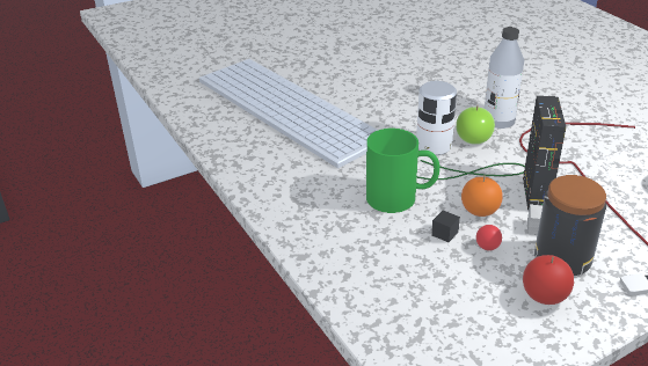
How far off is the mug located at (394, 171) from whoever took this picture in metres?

1.143 meters.

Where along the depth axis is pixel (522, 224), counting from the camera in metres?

1.159 meters.

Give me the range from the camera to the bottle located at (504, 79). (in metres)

1.331 meters.

